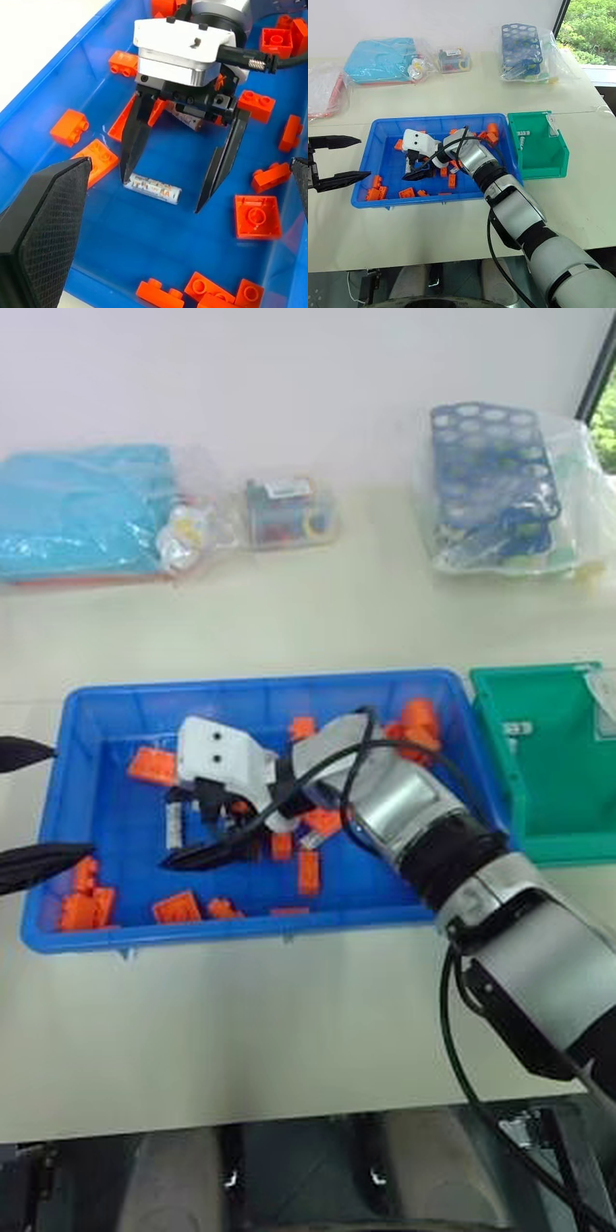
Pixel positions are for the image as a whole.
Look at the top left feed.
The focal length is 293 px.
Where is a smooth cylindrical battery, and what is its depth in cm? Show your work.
Position in the image: (152, 186)
Endpoints: (128, 180), (178, 197)
Apparent span = √((178 - 128)² + (197 - 180)²) = 53 px
True span ≈ 4.4 cm
Depth = focal length × true span / apparent span = 293 × 4.4 / 53 = 24.3 cm
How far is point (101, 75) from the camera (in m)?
0.309
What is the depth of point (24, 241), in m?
0.058
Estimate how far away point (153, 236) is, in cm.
22.3
